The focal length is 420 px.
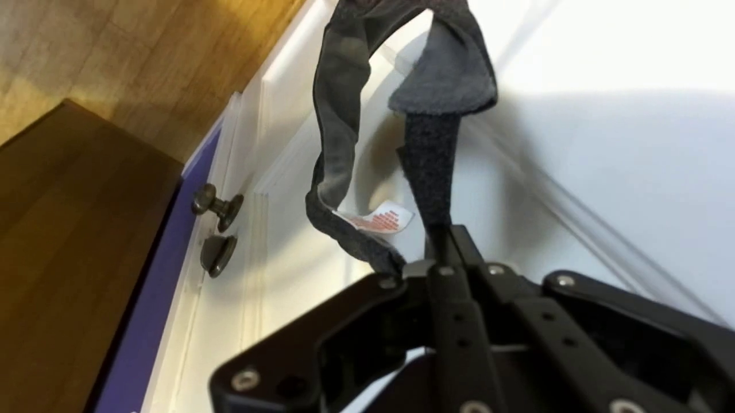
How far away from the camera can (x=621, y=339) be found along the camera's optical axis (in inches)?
4.20

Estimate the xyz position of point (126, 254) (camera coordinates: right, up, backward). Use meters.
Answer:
(-0.603, -0.115, -1.051)

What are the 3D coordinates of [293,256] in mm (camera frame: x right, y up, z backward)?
(-80, -51, -451)

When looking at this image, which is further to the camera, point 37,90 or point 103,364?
point 37,90

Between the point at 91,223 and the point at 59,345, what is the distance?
1.212 feet

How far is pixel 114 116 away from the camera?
1.44 m

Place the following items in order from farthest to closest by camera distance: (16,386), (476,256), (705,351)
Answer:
(16,386) > (476,256) > (705,351)

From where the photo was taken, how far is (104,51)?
135.2cm

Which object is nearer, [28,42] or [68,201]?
[68,201]

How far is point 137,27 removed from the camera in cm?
133.6

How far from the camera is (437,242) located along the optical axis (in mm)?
152

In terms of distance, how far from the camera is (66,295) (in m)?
0.85

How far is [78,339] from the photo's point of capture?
80.4 cm

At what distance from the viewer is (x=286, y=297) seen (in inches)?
16.19

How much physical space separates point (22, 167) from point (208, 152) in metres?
0.48

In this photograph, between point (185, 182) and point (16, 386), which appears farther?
point (185, 182)

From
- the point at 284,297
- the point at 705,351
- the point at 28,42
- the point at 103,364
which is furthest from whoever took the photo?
the point at 28,42

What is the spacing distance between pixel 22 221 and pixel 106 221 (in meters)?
0.19

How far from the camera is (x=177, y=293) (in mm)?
603

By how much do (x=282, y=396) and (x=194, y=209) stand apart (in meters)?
0.62

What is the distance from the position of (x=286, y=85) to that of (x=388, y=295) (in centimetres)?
86.0

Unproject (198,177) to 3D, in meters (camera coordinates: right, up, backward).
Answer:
(-0.504, 0.092, -1.251)

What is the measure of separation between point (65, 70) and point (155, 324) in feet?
3.61
